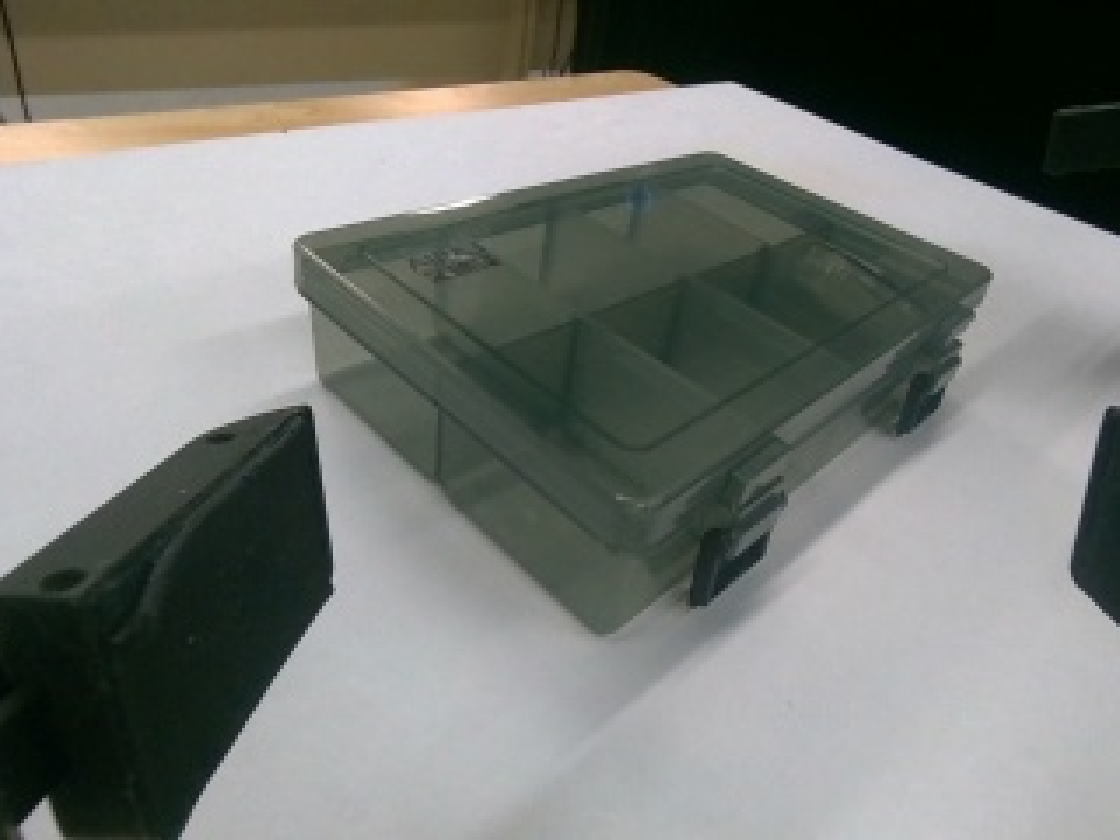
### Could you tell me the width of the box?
The box: about 19.0 centimeters.

